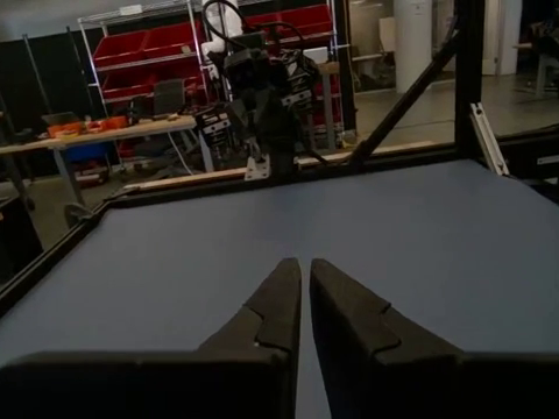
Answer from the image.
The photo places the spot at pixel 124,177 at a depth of 425.2 cm.
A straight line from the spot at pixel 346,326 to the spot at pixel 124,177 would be 455.6 cm long.
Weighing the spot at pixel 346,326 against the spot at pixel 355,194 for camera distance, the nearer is the spot at pixel 346,326.
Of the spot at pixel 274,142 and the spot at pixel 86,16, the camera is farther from the spot at pixel 86,16.
